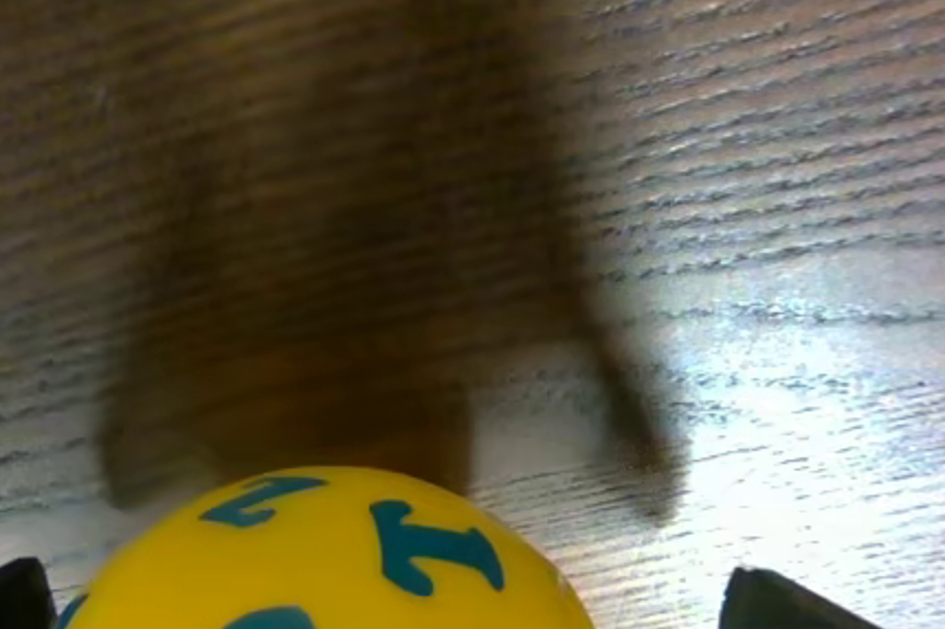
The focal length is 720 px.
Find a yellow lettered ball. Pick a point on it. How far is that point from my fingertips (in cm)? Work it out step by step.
Where the fingertips would meet: pixel (396, 600), depth ≈ 9.5 cm
Yellow lettered ball: pixel (328, 608), depth ≈ 5.9 cm
Ahead = object depth - fingertip depth = 5.9 - 9.5 = -3.6 cm
Right of the fingertips ≈ -0.6 cm
Down from the fingertips ≈ -1.2 cm
Total distance = √(ahead² + right² + down²) = √((-3.6)² + (-0.6)² + (-1.2)²) = 3.8 cm
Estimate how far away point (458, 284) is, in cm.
9.0
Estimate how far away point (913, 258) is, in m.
0.09
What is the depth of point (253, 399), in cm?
9.6
